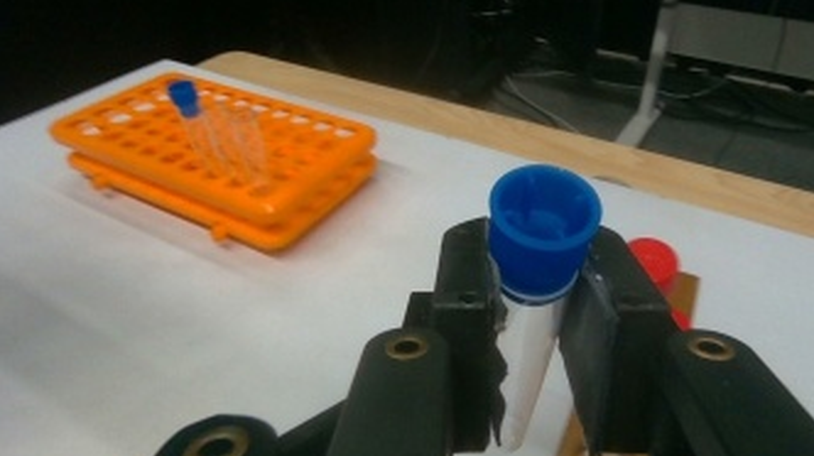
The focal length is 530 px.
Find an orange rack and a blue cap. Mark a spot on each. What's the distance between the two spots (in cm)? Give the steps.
Orange rack: pixel (138, 158), depth ≈ 38.9 cm
Blue cap: pixel (545, 207), depth ≈ 7.3 cm
Offset in the image plane ≈ 26.2 cm
Depth offset = 38.9 − 7.3 = 31.6 cm
Distance = √(offset in the image plane² + depth offset²) = √(26.2² + 31.6²) = 41.0 cm
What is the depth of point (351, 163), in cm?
39.9
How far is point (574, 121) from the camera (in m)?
1.80
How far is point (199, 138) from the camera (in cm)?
34.9
